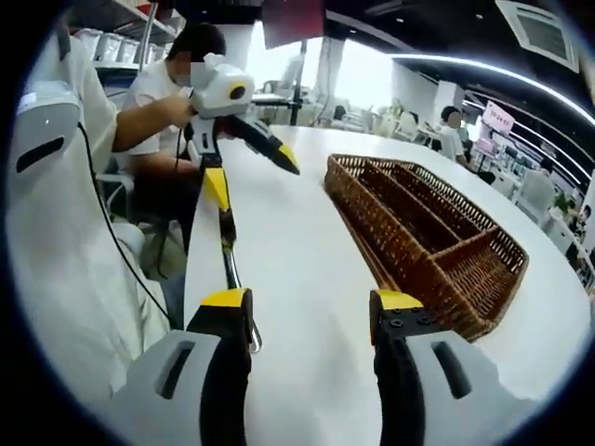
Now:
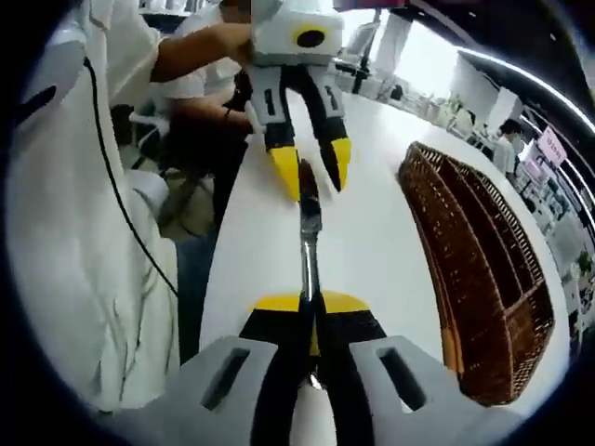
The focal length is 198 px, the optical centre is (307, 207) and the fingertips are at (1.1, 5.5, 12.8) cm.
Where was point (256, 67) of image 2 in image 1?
[198, 117]
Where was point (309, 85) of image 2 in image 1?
[240, 123]
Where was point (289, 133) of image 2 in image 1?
[218, 159]
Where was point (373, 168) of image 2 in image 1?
[300, 185]
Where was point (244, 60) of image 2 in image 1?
[189, 115]
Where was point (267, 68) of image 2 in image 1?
[206, 120]
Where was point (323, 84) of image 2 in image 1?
[251, 120]
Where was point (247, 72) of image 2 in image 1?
[191, 122]
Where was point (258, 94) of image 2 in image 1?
[198, 134]
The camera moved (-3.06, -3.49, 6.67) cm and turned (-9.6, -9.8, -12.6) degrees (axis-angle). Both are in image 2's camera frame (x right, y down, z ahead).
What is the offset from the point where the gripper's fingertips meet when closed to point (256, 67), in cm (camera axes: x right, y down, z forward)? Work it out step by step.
In image 1: (198, 117)
Lens distortion: too large to triangulate
Depth ~ 14.0 cm
Right of the camera ~ -4.6 cm
Down from the camera ~ -12.5 cm
From the fingertips = (right, down, depth) - fingertips = (-4.6, -12.5, 14.0) - (1.1, 5.5, 12.8) = (-5.7, -18.0, 1.2) cm
Is that point where the fingertips would close? no
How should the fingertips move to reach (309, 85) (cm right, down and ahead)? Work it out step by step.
In image 1: (240, 123)
Lens distortion: too large to triangulate
Depth ~ 16.8 cm
Right of the camera ~ 0.1 cm
Down from the camera ~ -11.9 cm
From the fingertips = (right, down, depth) - fingertips = (0.1, -11.9, 16.8) - (1.1, 5.5, 12.8) = (-1.0, -17.4, 4.0) cm
Is that point where the fingertips would close? no
